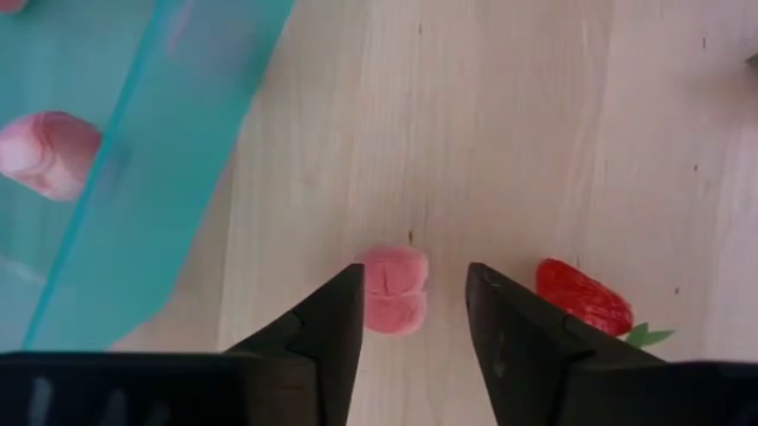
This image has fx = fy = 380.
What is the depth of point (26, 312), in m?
0.163
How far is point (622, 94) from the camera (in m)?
0.146
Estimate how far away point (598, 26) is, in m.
0.146
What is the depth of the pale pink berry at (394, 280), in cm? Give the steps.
Real span ≈ 3.0 cm
Opposite edges: (394, 246), (394, 334)
Span in the image = 334 - 246 = 88 px
Distance from the camera = focal length * real span / span in the image = 380 * 3.0 / 88 = 13.0 cm
